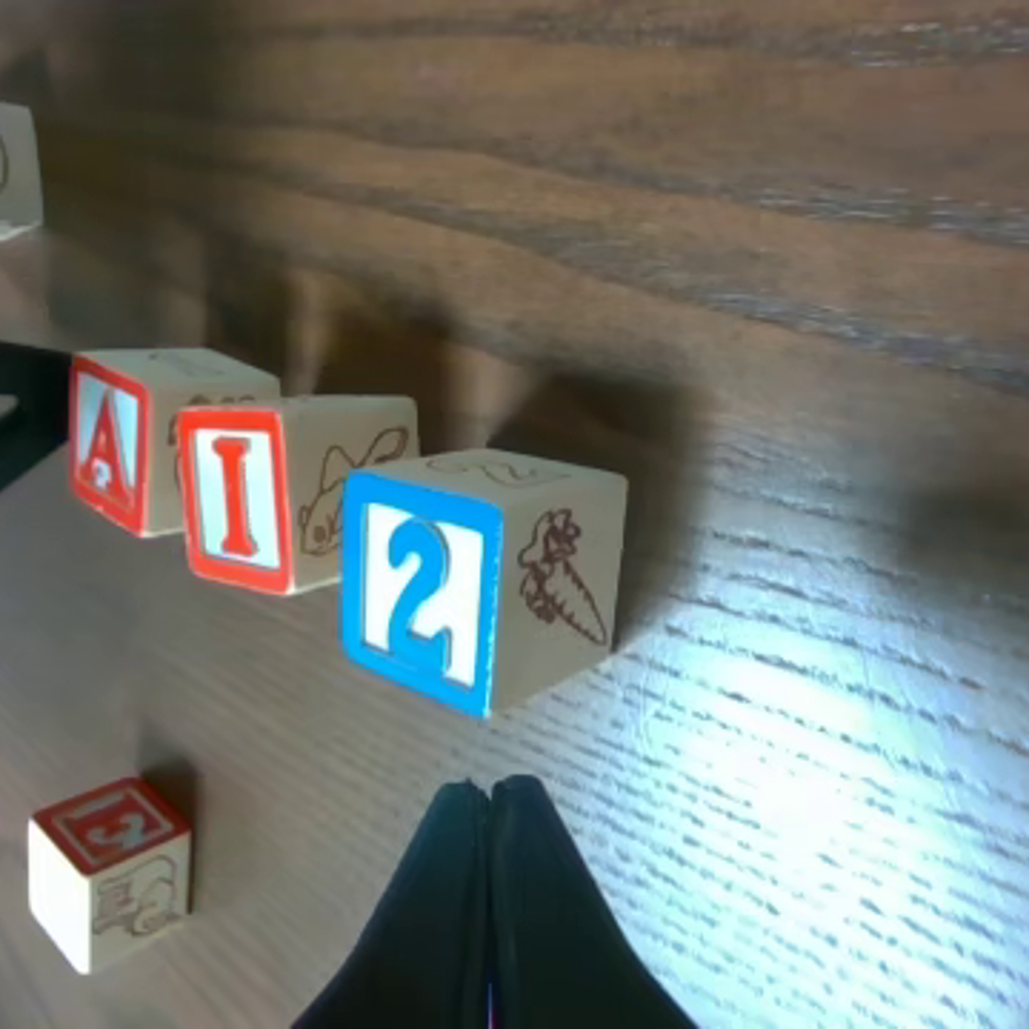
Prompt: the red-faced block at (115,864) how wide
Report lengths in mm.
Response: 47mm

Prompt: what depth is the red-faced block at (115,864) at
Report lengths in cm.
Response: 22.4cm

